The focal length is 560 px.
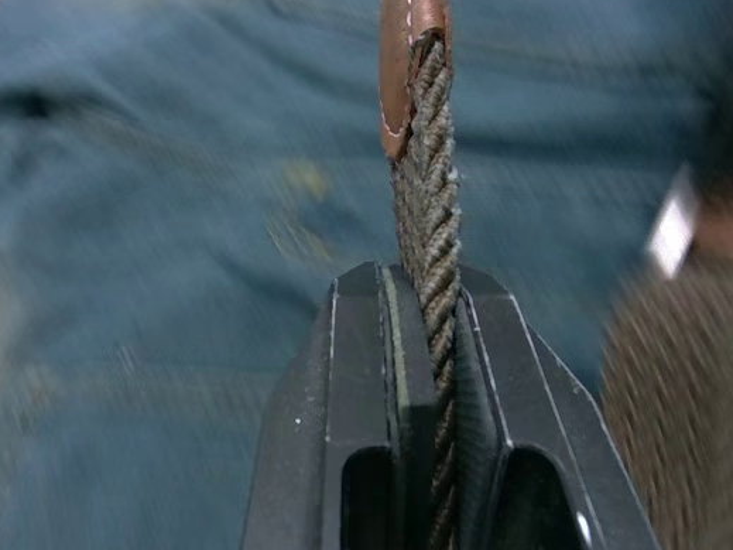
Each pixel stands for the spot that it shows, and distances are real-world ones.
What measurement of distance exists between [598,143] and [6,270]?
237mm

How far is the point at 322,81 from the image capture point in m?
0.241

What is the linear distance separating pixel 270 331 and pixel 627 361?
0.108 m

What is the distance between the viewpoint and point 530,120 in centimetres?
19.3

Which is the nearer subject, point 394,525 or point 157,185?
point 394,525

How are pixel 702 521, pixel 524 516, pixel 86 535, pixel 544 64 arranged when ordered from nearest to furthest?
pixel 524 516 → pixel 702 521 → pixel 86 535 → pixel 544 64

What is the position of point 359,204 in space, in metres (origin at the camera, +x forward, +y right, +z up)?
(0.196, -0.003, 0.025)

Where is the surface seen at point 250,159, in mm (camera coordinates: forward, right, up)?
(227, -48, 47)

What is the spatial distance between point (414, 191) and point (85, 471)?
0.520 ft

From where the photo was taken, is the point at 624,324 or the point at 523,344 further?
the point at 624,324

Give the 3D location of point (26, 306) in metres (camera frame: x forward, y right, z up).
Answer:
(0.219, -0.136, -0.012)

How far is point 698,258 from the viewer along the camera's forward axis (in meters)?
0.139

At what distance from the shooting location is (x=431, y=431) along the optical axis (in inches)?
2.47

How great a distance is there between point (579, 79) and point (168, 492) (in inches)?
7.64

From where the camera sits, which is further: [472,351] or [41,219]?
[41,219]

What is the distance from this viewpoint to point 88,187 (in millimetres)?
236

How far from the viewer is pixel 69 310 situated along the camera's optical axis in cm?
21.2

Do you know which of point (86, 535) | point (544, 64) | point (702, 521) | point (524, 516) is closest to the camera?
point (524, 516)

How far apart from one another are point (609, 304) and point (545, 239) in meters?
0.027

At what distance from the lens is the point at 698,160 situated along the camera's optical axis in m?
0.159

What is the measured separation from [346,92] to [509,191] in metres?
0.092

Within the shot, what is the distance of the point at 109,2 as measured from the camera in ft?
1.103

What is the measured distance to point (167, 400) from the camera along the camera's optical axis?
18.2cm
